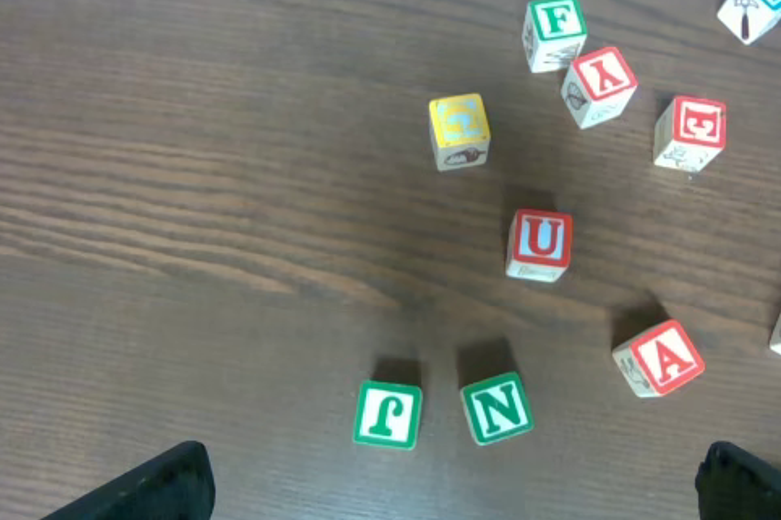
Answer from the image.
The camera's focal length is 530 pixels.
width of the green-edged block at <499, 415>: 31 millimetres
